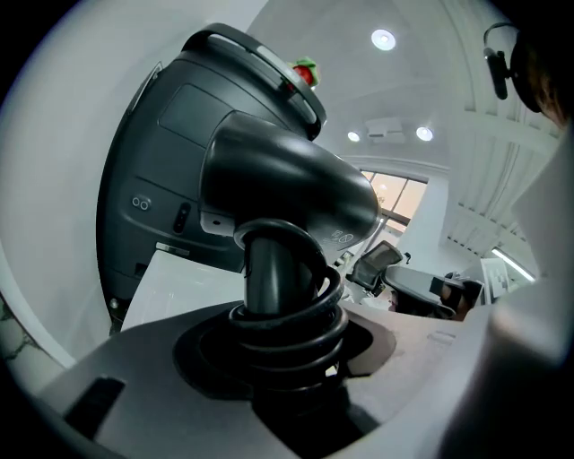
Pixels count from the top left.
Does the camera see the spot at (208, 249) at a greater distance than the spot at (173, 302)? Reply YES or NO. YES
Would the spot at (367, 267) be farther from the viewpoint than the spot at (166, 203)? Reply YES or NO. YES
What depth does the camera see the spot at (259, 168) at? [mm] Leave out the unit. 78
how far away is the spot at (378, 137) from the camera in this shot
[mm] Leave out the unit. 4029
Depth of the spot at (275, 248) from the viewer? [mm] Leave out the unit. 93
